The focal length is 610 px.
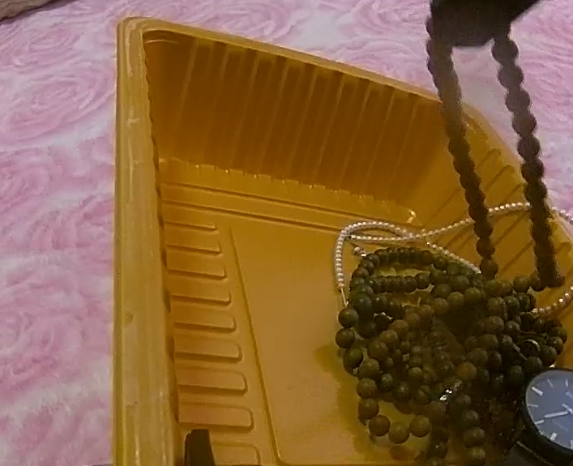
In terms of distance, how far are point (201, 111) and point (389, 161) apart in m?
0.108

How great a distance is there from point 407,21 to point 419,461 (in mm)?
405

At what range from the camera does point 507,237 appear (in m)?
0.274

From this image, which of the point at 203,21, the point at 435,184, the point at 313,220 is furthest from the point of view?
the point at 203,21

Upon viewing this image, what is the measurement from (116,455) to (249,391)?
0.102m

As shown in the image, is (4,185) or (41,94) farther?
(41,94)

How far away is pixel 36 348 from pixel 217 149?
142 millimetres

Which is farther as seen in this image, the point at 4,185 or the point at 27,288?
the point at 4,185

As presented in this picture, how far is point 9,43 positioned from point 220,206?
472 millimetres

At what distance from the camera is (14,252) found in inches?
14.00

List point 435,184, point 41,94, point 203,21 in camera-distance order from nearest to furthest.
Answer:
point 435,184, point 41,94, point 203,21

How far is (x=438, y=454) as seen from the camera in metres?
0.203

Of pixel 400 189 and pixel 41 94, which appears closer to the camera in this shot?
pixel 400 189

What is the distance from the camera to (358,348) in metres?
0.230

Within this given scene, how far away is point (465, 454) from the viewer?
20.3 cm

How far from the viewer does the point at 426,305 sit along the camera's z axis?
0.781 feet

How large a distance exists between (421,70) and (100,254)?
0.898ft

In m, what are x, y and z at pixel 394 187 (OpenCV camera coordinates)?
(0.061, -0.026, 0.336)

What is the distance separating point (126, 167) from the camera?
173 mm

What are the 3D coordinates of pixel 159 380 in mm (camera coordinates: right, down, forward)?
(-26, 30, 119)

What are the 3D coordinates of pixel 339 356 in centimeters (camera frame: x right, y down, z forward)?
(2.1, 4.8, 23.2)

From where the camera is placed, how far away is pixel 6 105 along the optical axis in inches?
19.66

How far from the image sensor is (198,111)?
0.945 ft
